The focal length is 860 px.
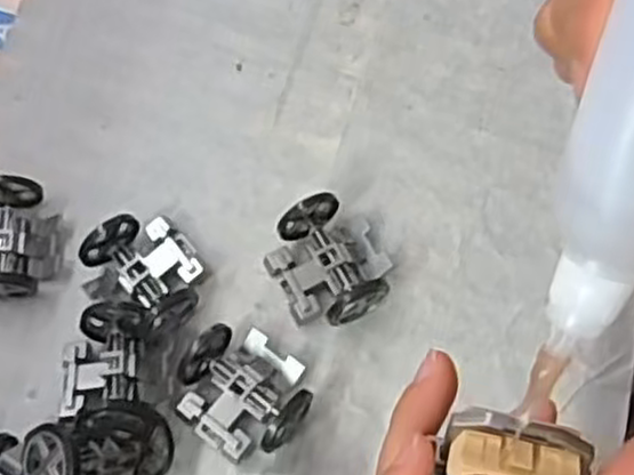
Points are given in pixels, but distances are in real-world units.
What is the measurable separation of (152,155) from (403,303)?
0.428 feet

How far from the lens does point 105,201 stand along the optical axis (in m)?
0.375

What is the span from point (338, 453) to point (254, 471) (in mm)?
33

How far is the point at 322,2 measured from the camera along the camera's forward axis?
40.5 centimetres

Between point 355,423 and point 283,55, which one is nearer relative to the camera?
point 355,423

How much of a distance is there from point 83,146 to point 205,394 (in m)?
0.128

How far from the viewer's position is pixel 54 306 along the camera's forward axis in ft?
1.182

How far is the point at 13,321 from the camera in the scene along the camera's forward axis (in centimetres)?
36.0

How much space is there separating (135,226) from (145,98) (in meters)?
0.071

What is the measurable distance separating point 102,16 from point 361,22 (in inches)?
4.91

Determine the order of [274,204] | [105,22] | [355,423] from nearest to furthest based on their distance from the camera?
[355,423] → [274,204] → [105,22]

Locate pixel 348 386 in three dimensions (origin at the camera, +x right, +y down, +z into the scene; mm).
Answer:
(13, 59, 342)

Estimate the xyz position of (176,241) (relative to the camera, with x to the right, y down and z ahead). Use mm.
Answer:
(-59, 2, 359)

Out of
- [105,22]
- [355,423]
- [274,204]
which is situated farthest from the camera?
[105,22]

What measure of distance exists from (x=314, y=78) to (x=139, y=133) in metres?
0.083

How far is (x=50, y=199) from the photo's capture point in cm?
37.8

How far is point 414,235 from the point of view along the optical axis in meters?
0.362

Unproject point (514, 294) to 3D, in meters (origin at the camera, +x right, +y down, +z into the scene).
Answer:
(0.081, 0.023, 0.350)

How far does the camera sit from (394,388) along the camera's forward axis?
13.37 inches

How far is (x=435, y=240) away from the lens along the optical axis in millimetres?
360

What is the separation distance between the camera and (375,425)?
336 mm

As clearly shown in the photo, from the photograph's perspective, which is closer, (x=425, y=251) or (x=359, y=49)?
(x=425, y=251)

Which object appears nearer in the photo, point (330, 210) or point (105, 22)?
point (330, 210)
